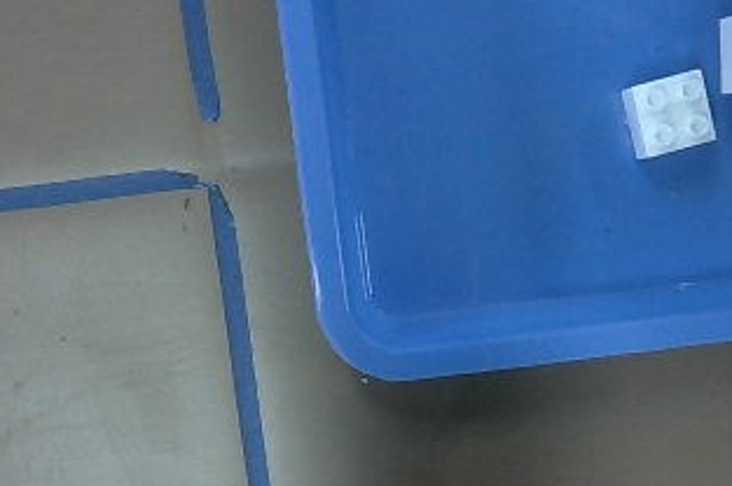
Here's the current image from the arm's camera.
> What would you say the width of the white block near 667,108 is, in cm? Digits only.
3.6
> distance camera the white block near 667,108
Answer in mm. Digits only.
480
